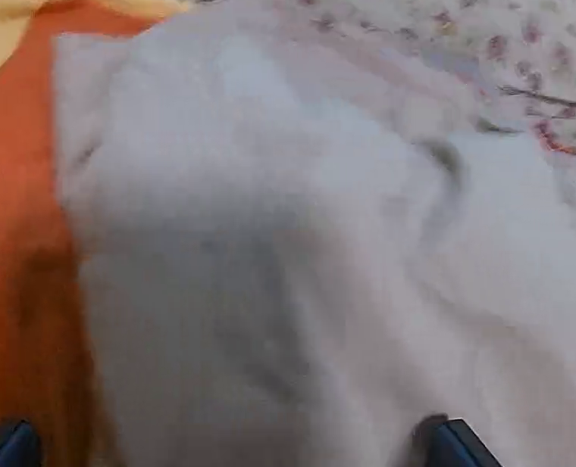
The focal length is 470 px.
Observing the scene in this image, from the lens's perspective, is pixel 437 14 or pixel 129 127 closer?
pixel 129 127

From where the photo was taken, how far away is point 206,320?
0.113 m

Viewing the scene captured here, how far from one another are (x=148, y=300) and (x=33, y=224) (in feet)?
0.158

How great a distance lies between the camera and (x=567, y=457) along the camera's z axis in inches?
4.99

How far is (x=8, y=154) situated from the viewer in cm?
14.1

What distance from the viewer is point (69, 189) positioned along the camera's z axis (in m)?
0.134

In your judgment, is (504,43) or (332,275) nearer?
(332,275)

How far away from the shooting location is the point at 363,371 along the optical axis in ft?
0.379

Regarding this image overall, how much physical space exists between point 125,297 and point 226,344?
0.094 ft

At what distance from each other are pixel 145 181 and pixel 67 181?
29 millimetres

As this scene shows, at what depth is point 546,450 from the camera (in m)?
0.126

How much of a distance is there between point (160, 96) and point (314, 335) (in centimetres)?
9.5

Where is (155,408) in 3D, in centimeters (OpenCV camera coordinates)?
(-3.0, 4.0, 9.9)

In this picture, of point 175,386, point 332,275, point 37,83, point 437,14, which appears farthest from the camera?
point 437,14

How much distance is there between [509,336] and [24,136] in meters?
0.183

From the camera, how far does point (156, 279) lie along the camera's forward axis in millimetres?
117

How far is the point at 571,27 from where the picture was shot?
432 millimetres

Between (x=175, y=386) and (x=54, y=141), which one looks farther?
(x=54, y=141)

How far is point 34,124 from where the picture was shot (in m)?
0.157

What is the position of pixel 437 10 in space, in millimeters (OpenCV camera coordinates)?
(137, -203, 372)

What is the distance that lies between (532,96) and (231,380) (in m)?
0.467

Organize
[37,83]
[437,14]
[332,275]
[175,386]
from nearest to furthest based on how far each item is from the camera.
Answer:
1. [175,386]
2. [332,275]
3. [37,83]
4. [437,14]

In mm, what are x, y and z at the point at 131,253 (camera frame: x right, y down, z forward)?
(-42, 5, 120)
